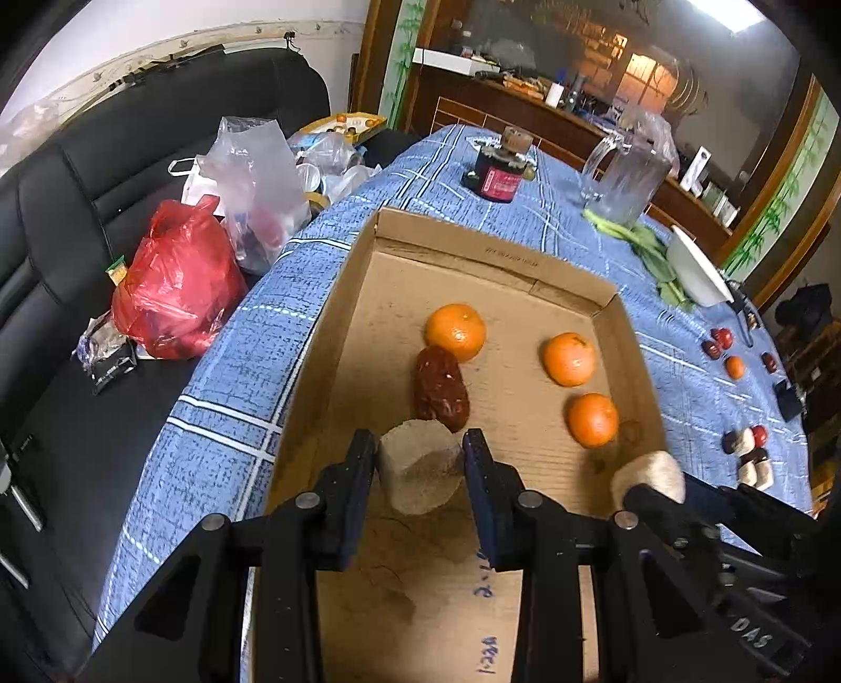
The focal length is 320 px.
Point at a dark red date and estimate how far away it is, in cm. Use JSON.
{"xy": [441, 386], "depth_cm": 15.1}
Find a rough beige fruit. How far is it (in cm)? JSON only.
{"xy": [420, 481], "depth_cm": 10.9}
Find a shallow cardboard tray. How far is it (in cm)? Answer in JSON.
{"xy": [488, 252], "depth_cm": 21.9}
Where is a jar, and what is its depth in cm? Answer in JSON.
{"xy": [500, 175], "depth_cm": 31.1}
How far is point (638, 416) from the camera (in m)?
0.181
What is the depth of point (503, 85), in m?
0.713
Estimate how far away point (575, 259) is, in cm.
30.1
